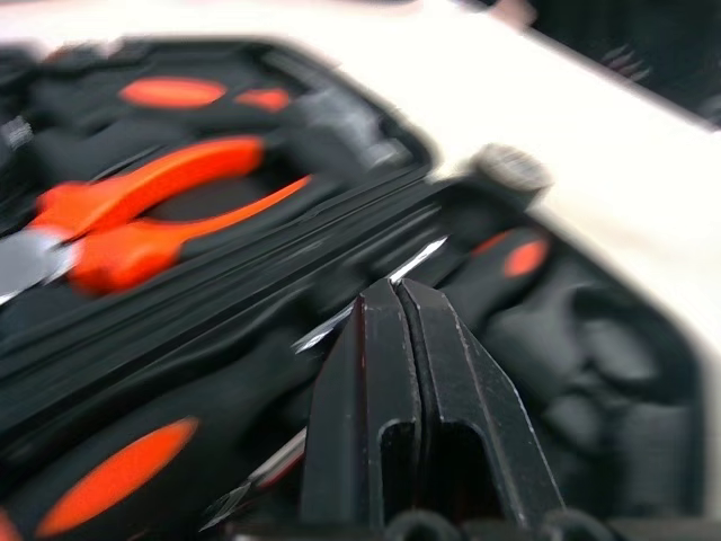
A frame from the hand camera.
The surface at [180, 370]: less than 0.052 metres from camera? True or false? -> False
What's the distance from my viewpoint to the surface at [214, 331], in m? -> 0.119 metres
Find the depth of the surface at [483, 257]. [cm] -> 18.9 centimetres
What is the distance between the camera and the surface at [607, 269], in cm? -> 20.2 centimetres
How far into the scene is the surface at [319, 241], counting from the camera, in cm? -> 15.5 centimetres
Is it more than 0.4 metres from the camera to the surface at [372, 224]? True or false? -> False
